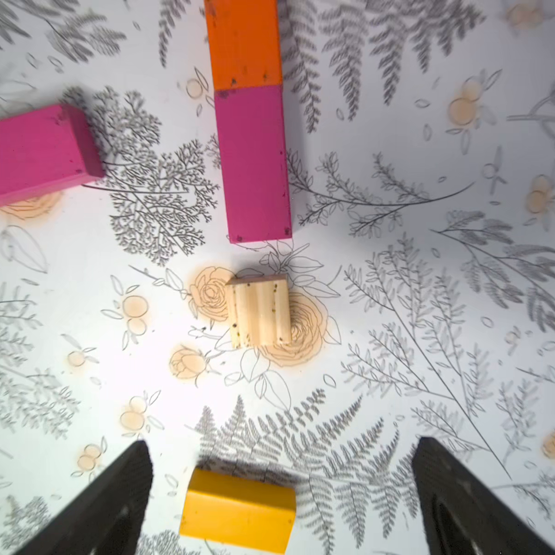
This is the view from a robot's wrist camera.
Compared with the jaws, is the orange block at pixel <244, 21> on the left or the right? Left
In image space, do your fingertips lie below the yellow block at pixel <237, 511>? No
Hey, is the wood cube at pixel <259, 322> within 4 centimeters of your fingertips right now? No
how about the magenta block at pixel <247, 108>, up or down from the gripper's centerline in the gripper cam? Up
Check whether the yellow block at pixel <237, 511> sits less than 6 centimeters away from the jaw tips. No
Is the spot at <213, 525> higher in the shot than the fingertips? No
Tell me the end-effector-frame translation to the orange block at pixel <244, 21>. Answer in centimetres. 1.6 centimeters left / 11.8 centimeters up / 9.2 centimeters forward
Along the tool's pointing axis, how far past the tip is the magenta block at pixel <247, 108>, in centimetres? 8.4 centimeters
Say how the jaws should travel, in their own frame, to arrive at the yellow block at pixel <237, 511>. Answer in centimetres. 2.4 centimeters left / 8.9 centimeters down / 3.4 centimeters forward
